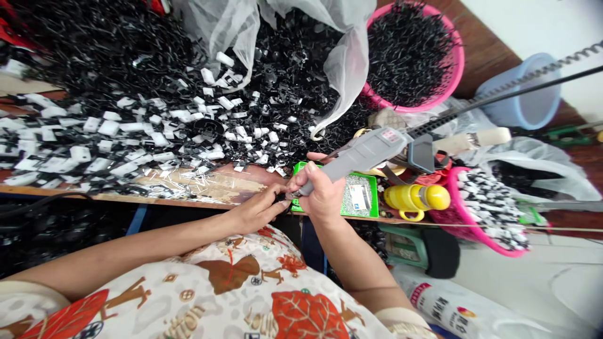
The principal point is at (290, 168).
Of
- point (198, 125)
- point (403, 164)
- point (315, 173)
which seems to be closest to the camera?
point (315, 173)

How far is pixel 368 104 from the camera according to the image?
416 millimetres

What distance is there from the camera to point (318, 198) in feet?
0.632

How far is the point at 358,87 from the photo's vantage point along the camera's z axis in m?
0.320

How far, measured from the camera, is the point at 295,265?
200 mm

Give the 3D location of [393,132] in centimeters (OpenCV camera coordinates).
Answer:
(10.5, -4.9, 15.1)

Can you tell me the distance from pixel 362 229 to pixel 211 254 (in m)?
0.895

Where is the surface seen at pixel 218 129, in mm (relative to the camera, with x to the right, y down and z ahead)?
(-141, -101, 292)

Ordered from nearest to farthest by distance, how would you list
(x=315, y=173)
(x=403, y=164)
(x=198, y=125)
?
(x=315, y=173) → (x=198, y=125) → (x=403, y=164)

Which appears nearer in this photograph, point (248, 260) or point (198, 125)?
point (248, 260)

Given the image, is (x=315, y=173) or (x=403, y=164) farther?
(x=403, y=164)

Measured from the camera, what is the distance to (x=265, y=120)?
0.350 m

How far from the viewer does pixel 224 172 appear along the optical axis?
32.4cm

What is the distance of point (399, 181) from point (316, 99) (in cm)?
34.5

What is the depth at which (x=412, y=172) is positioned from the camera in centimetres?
42.6

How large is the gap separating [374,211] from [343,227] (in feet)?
0.777

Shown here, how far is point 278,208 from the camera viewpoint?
252 millimetres

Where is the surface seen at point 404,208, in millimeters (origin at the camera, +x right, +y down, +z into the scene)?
(324, 148, 419)

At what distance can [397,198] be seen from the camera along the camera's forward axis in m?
0.425

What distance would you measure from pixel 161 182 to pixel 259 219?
21.0 centimetres

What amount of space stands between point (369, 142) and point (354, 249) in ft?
0.703

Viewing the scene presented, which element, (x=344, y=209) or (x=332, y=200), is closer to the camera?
(x=332, y=200)

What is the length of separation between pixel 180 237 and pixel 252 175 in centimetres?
18.7
